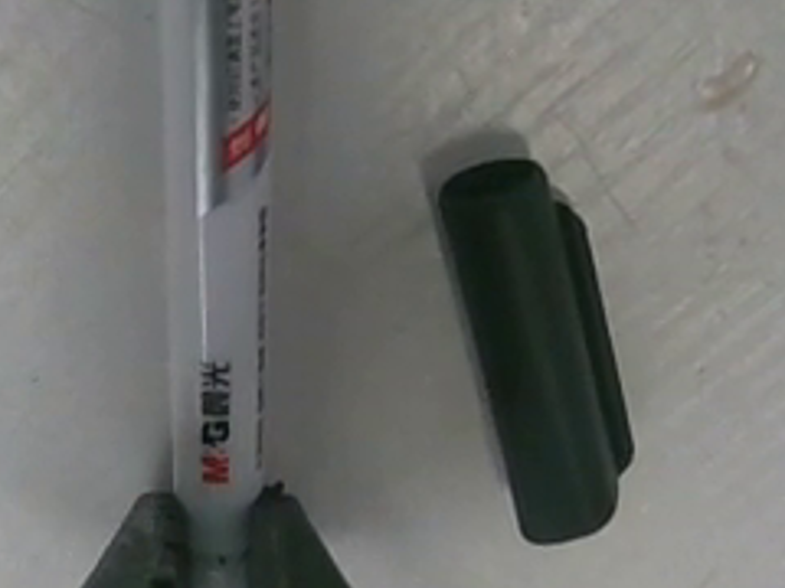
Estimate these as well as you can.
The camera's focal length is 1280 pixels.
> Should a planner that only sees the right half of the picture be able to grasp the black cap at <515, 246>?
yes
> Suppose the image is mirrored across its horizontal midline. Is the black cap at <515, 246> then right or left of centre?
right
